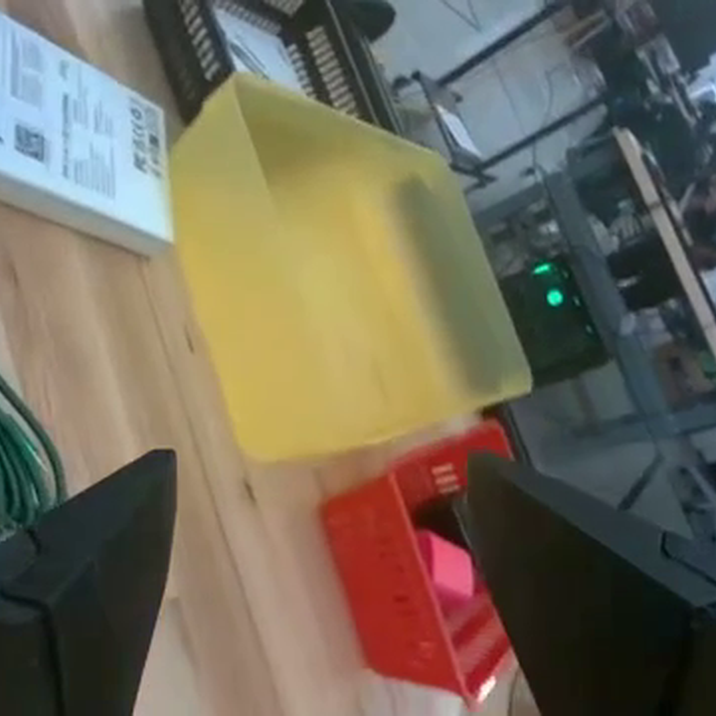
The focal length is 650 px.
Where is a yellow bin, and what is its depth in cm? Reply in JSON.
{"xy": [341, 299], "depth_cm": 43.7}
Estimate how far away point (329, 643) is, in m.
0.313
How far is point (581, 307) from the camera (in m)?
2.582
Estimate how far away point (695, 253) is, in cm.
251.1
